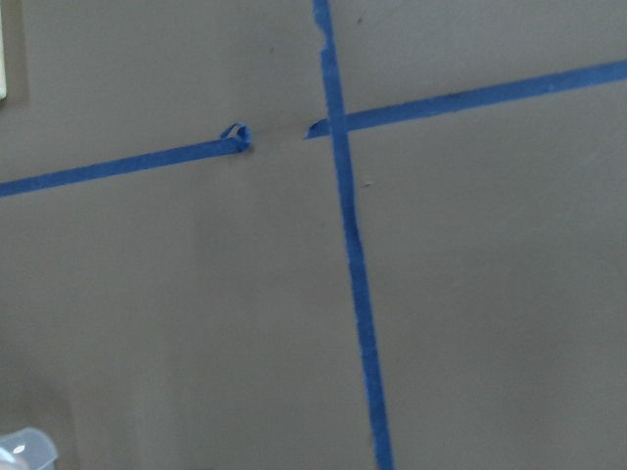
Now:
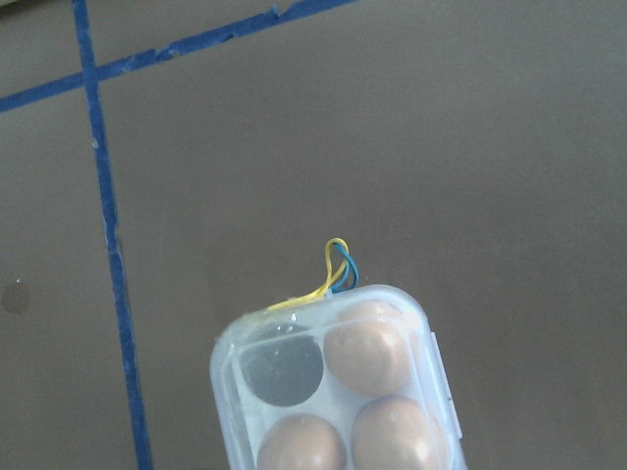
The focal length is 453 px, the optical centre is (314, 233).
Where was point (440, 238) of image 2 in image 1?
[80, 393]
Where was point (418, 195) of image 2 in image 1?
[67, 354]
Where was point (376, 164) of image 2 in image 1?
[40, 323]
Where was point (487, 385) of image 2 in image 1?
out of view
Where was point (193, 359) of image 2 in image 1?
out of view
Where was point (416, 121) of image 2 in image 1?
[70, 292]
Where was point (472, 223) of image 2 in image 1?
[103, 384]
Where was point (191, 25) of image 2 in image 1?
out of view
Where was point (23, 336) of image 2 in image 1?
out of view
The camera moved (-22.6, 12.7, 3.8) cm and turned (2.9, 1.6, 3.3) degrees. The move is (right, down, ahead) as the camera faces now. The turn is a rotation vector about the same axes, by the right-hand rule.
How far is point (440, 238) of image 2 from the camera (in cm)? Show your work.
Same point in image 1: (80, 393)
Lens distortion: small
Without the rotation = (80, 393) rotated by (-2.9, -1.6, -3.3) degrees = (69, 436)
Parallax in x = 69 − 440 = -371 px
Pixels from centre = 69 − 314 = -245 px
Depth = (focal length × move right − pixels from centre × move ahead) ÷ parallax = (453 × (-22.6) − (-245) × 3.8) ÷ (-371) = (-10237.8 − (-931)) ÷ (-371) = -9306.8 ÷ (-371) = 25.1 cm
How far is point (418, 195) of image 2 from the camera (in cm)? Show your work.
Same point in image 1: (67, 354)
Lens distortion: small
Without the rotation = (67, 354) rotated by (-2.9, -1.6, -3.3) degrees = (55, 396)
Parallax in x = 55 − 418 = -363 px
Pixels from centre = 55 − 314 = -259 px
Depth = (focal length × move right − pixels from centre × move ahead) ÷ parallax = (453 × (-22.6) − (-259) × 3.8) ÷ (-363) = (-10237.8 − (-984.2)) ÷ (-363) = -9253.6 ÷ (-363) = 25.5 cm
